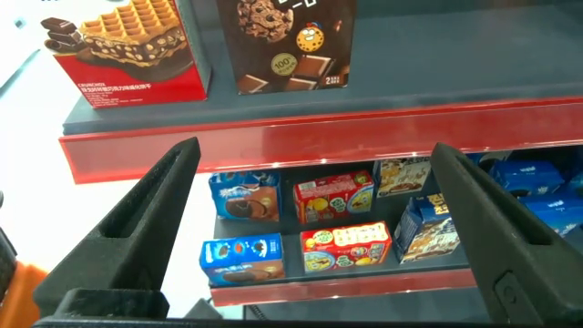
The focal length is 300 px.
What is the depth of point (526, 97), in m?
0.222
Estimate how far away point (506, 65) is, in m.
0.245
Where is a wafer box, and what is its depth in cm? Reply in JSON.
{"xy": [288, 35], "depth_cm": 18.7}
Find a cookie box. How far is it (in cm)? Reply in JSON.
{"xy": [355, 245], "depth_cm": 45.5}
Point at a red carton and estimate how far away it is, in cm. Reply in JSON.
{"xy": [331, 197], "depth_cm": 52.2}
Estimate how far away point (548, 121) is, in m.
0.224
